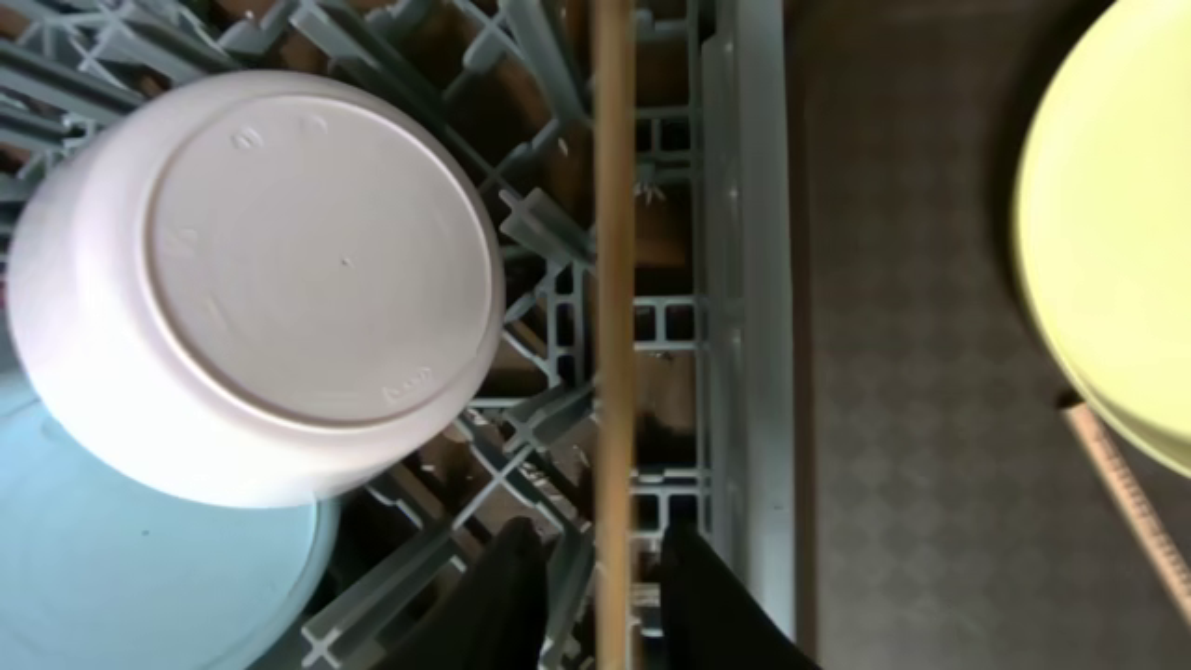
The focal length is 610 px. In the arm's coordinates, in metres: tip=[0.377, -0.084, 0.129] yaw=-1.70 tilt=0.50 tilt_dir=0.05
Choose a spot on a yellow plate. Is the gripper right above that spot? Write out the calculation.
Yellow plate: pixel (1106, 164)
Where the gripper would land: (631, 437)
Error right in the picture ≈ 0.158 m
Error up in the picture ≈ 0.095 m
Picture right, in the arm's axes = (cos(yaw), sin(yaw)) = (cos(-1.70), sin(-1.70)) = (-0.129, -0.992)
Picture up, in the arm's axes = (-sin(yaw), cos(yaw)) = (0.992, -0.129)
Move = error right * picture right + error up * picture up = 0.158 * (-0.129, -0.992) + 0.095 * (0.992, -0.129) = (0.074, -0.169) m
New position = tip + move = (0.377, -0.084) + (0.074, -0.169) = (0.451, -0.253) m
Distance to move = sqrt(0.074^2 + (-0.169)^2) = 0.184 m
Lined up (within 0.02 m)? 0.184 >= 0.02, so no
